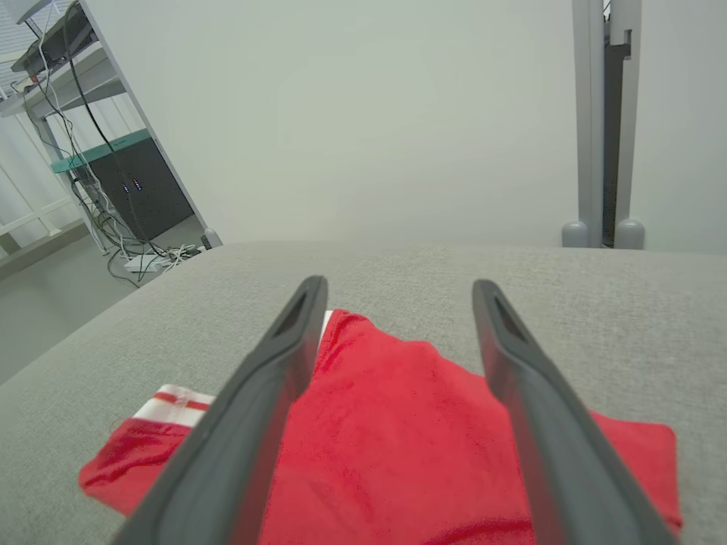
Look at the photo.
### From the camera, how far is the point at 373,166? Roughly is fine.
70 centimeters.

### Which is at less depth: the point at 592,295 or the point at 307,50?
The point at 592,295.

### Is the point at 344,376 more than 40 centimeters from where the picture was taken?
No.

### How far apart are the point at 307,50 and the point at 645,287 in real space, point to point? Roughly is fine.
63 centimeters.

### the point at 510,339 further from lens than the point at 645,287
No.

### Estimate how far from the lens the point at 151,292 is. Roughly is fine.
51 centimeters.

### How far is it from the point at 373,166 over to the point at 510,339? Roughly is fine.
66 centimeters.

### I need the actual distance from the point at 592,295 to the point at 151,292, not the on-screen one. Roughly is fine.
51 centimeters.

